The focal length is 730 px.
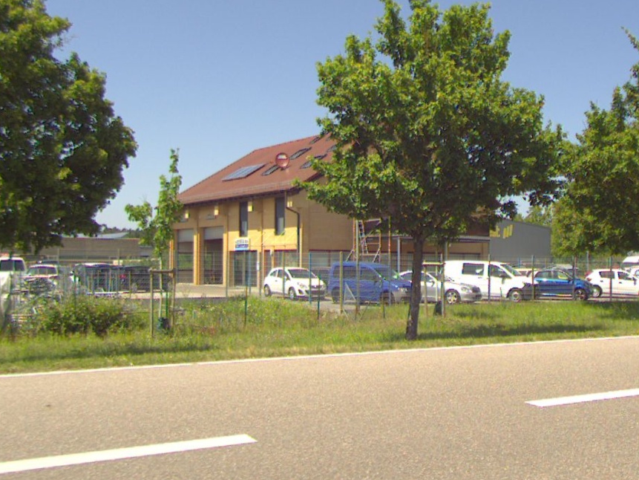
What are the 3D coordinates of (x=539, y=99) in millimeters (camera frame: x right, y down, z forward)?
(5331, -3245, 17470)

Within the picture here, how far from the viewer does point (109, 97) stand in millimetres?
13598

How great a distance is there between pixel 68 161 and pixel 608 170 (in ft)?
48.7

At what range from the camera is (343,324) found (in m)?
21.0

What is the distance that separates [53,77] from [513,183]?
9447mm

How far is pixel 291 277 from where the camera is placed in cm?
3381

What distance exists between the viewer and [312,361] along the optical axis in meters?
9.19

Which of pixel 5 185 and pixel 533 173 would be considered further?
pixel 533 173

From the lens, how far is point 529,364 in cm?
930

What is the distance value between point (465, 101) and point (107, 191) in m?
7.68

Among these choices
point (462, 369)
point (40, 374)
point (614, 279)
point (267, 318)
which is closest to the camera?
point (40, 374)

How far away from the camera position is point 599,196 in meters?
22.1

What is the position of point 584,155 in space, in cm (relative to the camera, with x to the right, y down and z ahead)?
(792, -242, 2152)

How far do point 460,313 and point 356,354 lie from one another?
47.9 ft

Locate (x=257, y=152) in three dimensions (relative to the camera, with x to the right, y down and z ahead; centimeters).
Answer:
(-489, -672, 5907)

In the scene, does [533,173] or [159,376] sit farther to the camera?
[533,173]

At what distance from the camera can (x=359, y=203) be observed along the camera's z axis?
17.6 m

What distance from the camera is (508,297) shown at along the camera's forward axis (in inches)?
1144

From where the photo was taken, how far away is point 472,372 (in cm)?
859

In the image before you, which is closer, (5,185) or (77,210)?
(5,185)

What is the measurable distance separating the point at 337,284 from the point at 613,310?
9902 millimetres

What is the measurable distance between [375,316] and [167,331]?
7.18m

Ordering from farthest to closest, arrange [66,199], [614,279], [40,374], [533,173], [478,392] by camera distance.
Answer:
[614,279], [533,173], [66,199], [40,374], [478,392]
